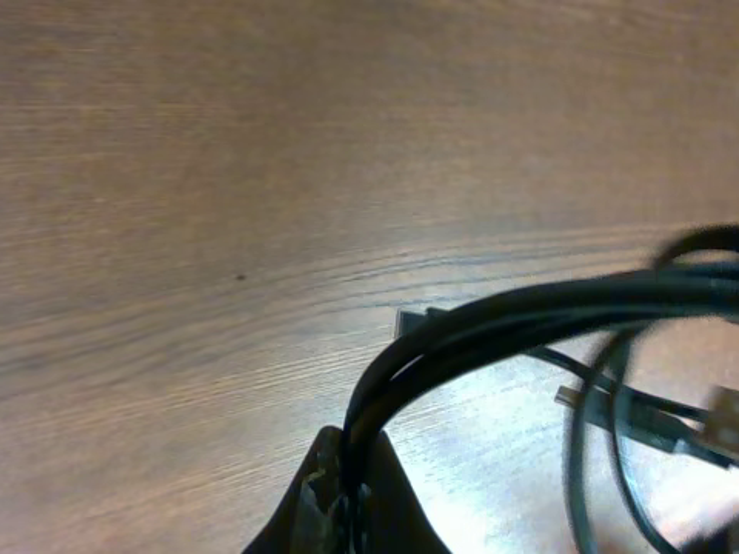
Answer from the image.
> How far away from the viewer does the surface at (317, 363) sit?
Estimated at 26.3cm.
